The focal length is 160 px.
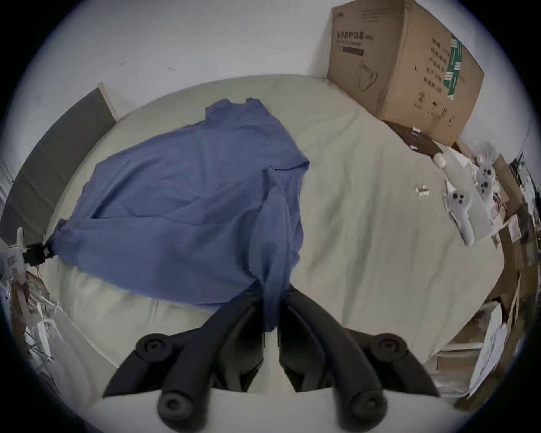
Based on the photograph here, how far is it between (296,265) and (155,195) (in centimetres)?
24.8

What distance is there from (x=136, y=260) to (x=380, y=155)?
1.552 feet

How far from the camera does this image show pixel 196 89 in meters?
0.603

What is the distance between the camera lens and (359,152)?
0.272 m

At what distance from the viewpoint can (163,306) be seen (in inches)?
5.73

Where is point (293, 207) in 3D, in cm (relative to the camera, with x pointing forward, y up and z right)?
(20.6, 1.1, 3.0)

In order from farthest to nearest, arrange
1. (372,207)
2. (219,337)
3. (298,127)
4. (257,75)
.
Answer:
(257,75) → (298,127) → (372,207) → (219,337)

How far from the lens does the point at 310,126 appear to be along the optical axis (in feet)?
1.034

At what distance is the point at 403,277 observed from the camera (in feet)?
0.498

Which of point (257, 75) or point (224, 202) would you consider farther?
point (257, 75)

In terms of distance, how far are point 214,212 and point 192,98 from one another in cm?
64.1

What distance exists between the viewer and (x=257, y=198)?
0.702ft

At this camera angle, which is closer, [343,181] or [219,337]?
[219,337]

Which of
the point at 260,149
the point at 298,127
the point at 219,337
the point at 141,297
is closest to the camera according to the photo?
the point at 219,337

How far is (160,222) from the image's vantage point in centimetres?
19.7

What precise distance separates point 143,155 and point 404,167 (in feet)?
1.959

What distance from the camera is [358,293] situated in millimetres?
150

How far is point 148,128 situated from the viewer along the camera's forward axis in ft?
1.319

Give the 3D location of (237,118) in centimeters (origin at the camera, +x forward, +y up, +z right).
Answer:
(32.4, 22.8, -7.6)

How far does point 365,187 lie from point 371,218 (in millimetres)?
58

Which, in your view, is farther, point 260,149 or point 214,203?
point 260,149

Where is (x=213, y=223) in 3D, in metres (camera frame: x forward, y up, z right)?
(0.197, -0.009, -0.073)

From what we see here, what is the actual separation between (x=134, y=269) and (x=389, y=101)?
0.730 m
